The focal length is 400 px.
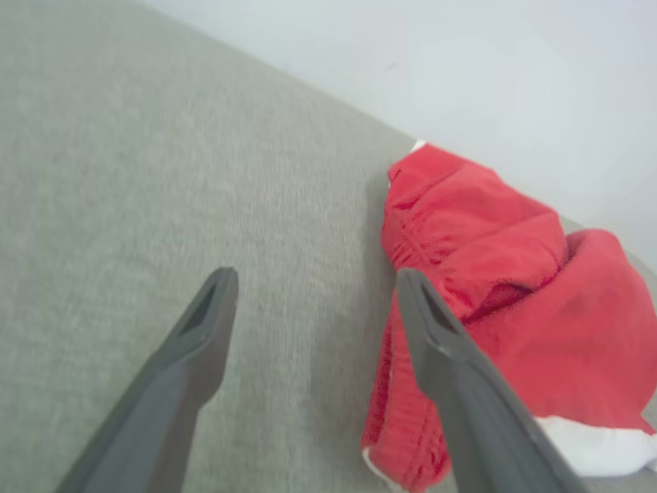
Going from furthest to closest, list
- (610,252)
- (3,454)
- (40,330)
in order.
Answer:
(610,252)
(40,330)
(3,454)

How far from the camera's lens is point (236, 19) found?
1.559ft

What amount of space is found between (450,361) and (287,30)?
50.5 centimetres

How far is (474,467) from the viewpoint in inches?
2.69

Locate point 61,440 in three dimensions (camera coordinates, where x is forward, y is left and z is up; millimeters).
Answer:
(111, 81, -59)

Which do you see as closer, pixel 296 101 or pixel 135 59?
pixel 135 59

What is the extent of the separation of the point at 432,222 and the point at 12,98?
0.678 feet

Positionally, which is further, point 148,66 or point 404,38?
point 404,38

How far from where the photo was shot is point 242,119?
0.834 ft

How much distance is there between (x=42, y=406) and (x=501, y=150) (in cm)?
66.6

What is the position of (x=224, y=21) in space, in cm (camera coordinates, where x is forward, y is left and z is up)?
(47.5, 12.3, 26.8)

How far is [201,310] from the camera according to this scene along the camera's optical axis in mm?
90

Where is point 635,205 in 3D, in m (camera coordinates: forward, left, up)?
(0.741, -0.556, 0.075)

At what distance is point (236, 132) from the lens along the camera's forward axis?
24.0 cm

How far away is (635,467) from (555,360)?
0.101 metres

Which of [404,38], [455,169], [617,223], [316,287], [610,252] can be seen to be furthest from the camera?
[617,223]

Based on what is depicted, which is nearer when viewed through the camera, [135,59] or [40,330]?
[40,330]

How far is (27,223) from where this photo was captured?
0.141 metres

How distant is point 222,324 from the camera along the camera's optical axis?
88mm

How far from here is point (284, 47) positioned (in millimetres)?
503

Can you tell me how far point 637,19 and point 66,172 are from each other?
0.658m

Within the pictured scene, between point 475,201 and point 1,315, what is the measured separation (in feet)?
0.704

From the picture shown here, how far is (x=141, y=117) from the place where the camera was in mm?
206
